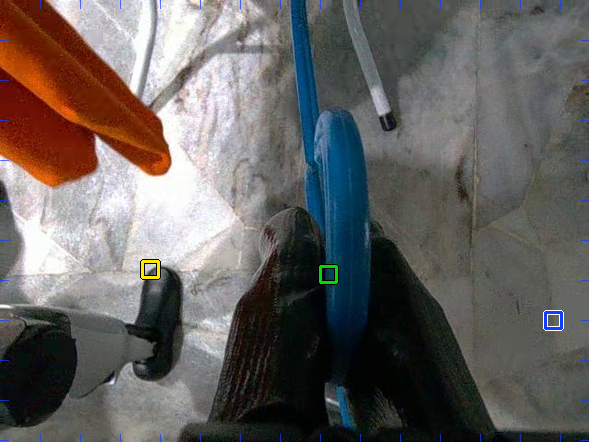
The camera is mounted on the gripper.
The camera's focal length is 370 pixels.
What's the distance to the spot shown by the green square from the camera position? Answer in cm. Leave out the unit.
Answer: 6
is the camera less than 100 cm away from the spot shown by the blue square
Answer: yes
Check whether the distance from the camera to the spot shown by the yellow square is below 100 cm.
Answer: yes
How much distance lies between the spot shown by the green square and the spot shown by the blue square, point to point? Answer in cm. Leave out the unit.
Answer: 72
